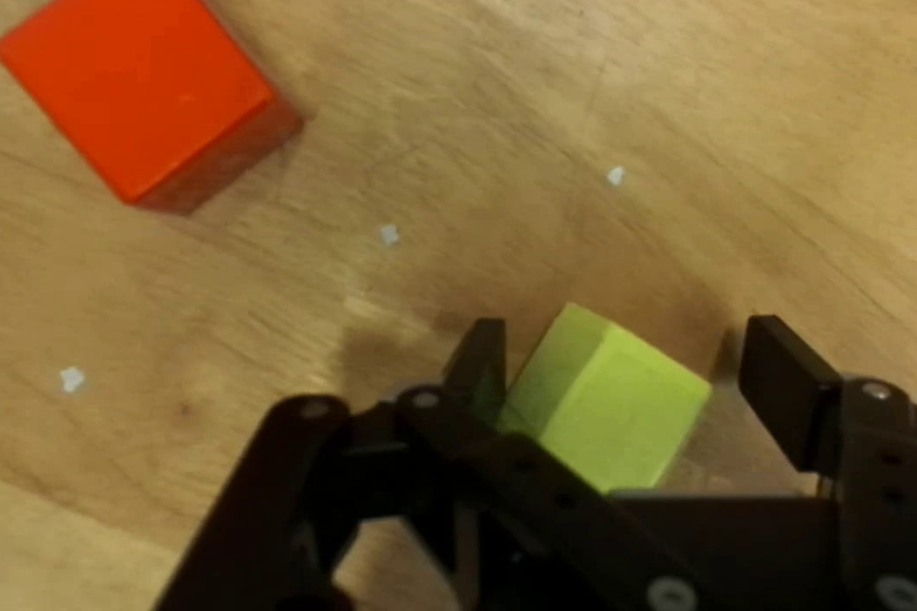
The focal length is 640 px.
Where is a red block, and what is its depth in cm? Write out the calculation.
Pixel: (131, 81)
Edge pixels: (76, 149), (221, 22)
Size in the image = sqrt((221 - 76)^2 + (149 - 22)^2) = 193 px
True size ≈ 4.0 cm
Distance = focal length * true size / size in the image = 640 * 4.0 / 193 = 13.3 cm
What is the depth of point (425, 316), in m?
0.168
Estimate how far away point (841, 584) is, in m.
0.073
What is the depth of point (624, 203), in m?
0.173
